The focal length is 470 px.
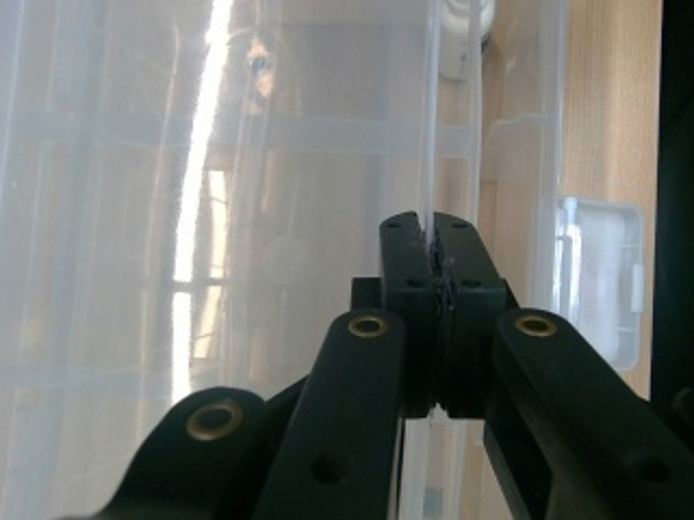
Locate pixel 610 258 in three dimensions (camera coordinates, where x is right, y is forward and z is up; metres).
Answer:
(0.112, 0.191, 0.000)

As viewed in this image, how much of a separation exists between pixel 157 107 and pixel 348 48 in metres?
0.09

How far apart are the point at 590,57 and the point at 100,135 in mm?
263

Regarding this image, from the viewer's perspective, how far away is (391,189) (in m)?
0.21

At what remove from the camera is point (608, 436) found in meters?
0.05

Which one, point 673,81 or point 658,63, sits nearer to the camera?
point 658,63

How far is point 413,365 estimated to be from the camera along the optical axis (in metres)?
0.09

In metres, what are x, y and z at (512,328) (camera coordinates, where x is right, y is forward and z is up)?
(0.027, 0.075, -0.011)

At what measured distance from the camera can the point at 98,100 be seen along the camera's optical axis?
228 millimetres

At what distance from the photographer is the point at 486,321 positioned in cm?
8.4

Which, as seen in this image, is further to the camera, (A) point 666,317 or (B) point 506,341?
(A) point 666,317

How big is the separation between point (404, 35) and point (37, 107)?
172mm

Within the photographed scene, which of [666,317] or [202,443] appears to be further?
[666,317]

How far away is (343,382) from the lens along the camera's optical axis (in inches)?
2.62

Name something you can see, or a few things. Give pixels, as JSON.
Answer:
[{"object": "thin clear divider", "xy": [428, 131]}]

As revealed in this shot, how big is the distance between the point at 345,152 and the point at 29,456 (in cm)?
19.8

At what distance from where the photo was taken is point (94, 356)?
8.82 inches

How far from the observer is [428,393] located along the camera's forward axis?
8.8 cm
